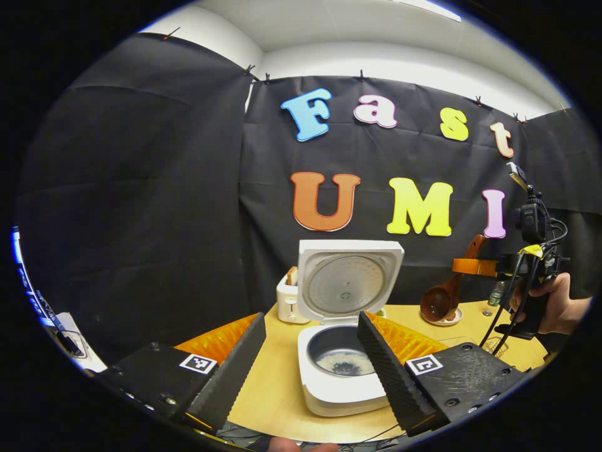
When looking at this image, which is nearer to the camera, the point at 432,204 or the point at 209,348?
the point at 209,348

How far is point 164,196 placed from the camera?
0.576m

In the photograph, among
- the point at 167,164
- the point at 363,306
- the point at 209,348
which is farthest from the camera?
the point at 167,164

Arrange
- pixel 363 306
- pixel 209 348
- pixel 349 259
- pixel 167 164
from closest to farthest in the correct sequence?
1. pixel 209 348
2. pixel 349 259
3. pixel 363 306
4. pixel 167 164

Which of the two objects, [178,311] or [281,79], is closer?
[178,311]

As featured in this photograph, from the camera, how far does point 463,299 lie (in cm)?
73.8

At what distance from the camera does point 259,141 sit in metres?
0.892

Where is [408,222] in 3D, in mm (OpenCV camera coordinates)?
(495, -19, 831)

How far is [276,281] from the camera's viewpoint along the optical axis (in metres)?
0.958

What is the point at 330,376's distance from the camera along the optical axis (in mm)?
269

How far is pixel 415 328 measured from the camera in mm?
543

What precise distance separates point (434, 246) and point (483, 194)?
438 millimetres

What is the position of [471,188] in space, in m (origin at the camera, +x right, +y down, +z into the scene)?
(0.855, -0.222, 0.727)

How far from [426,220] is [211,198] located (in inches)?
37.74

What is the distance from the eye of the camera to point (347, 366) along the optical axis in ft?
1.175

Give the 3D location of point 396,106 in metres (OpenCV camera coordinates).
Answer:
(0.467, -0.702, 0.767)

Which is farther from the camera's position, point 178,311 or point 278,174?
point 278,174

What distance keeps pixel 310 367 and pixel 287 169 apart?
86.9cm

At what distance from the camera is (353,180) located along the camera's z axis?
0.864 m

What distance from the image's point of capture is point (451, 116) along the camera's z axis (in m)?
0.680

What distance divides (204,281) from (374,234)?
30.57 inches

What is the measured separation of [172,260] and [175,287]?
4.54 inches

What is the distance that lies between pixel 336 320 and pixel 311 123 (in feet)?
3.066
